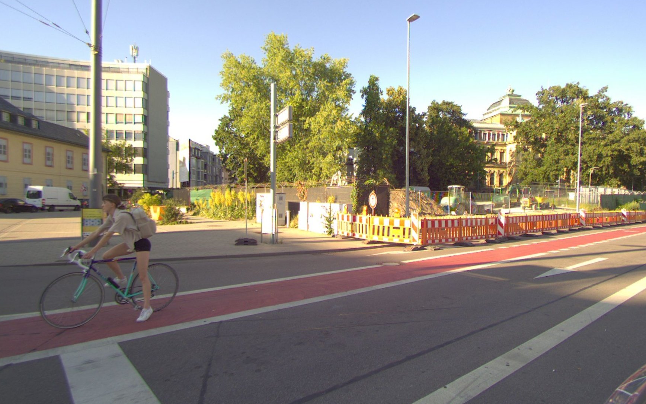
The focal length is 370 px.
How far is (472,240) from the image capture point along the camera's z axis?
14.4 meters

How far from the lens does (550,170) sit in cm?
7111

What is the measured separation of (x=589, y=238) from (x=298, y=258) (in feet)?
44.5

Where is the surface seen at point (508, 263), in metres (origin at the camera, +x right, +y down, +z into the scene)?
(4.75, 1.51, 9.34)

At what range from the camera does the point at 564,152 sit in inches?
2522

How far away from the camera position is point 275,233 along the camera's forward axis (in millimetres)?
16871

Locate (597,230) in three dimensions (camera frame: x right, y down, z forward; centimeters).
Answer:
(1560, 156, 2061)

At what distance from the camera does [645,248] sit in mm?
12335

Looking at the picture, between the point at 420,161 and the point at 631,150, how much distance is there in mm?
38777

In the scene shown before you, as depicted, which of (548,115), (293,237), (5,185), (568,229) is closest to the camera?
(293,237)

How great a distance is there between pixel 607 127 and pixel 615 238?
64366 millimetres

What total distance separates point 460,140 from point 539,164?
3200 cm

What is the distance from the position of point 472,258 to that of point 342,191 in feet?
33.7

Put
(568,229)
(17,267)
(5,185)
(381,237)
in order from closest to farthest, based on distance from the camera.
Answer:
(17,267), (381,237), (568,229), (5,185)

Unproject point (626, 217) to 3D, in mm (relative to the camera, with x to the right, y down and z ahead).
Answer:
(25264, 1259, 30188)

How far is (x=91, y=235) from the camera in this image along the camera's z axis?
4882mm

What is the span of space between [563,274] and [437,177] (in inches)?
2006

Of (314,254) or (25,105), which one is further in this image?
(25,105)

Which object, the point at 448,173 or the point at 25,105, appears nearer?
the point at 448,173

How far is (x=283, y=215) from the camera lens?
70.8 feet

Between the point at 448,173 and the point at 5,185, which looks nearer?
the point at 5,185

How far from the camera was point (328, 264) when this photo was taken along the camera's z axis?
9494mm

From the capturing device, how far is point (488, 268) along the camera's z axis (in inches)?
340
